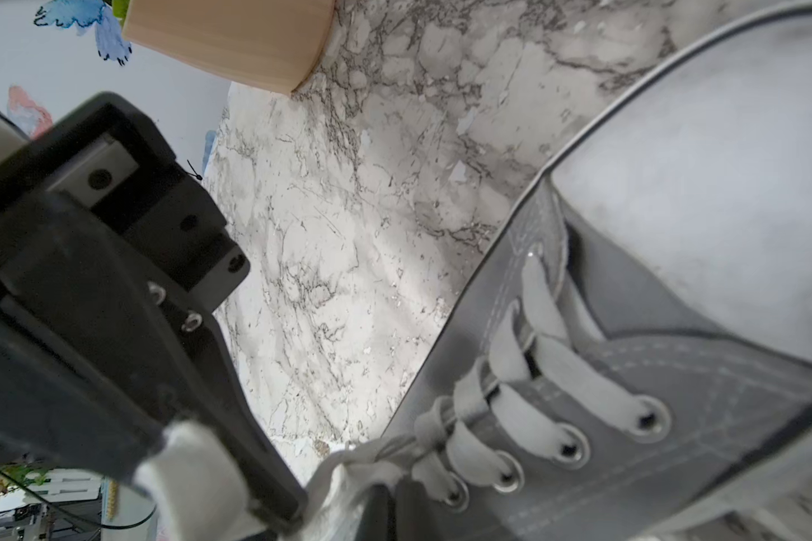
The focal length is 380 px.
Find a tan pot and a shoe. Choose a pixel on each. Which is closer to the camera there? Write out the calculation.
Tan pot: at (240, 18), depth ~ 25.7 cm
Shoe: at (676, 349), depth ~ 7.2 cm
Compare the depths: 7.2 < 25.7
Closer to the camera: shoe
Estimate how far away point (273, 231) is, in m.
0.331
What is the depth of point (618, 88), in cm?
12.9
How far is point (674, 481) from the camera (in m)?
0.076
